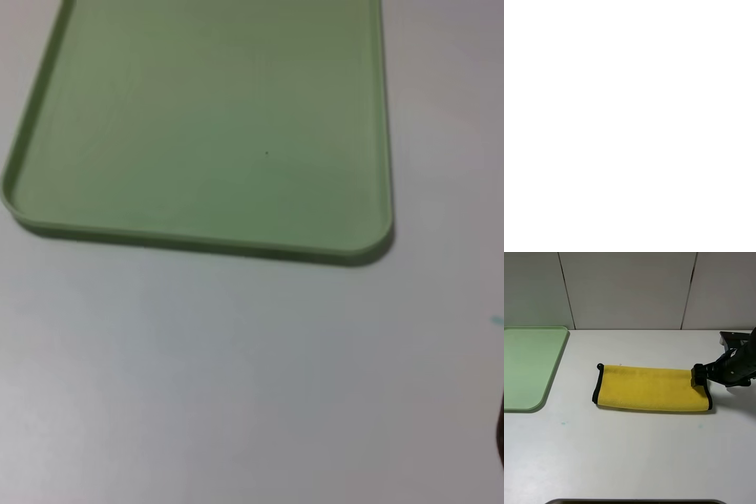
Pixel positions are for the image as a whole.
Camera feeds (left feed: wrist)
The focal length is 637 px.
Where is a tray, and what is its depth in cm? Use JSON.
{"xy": [191, 239], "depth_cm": 42.2}
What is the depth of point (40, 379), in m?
0.38
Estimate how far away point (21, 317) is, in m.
0.40
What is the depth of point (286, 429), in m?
0.36
